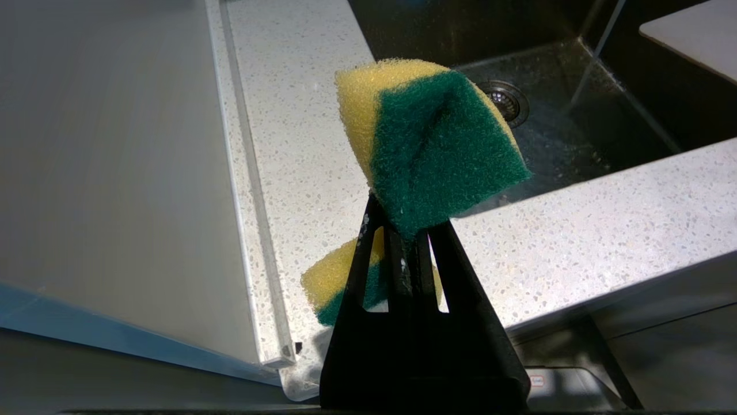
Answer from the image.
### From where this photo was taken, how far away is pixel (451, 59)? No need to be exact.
0.71 m.

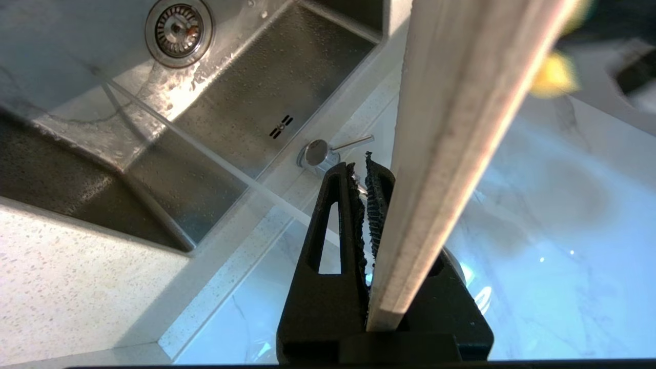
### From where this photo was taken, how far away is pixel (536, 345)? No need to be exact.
0.50 m.

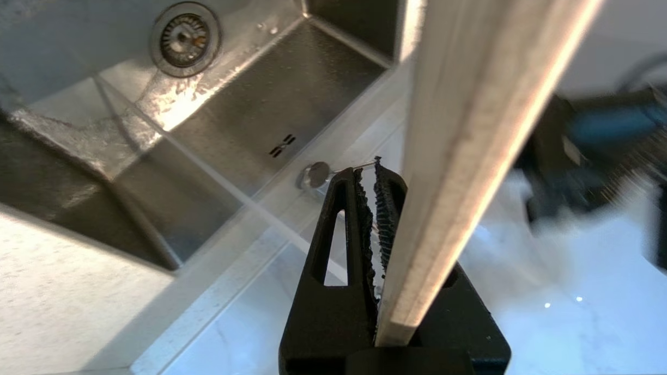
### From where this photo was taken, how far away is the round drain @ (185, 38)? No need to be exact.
0.52 m.

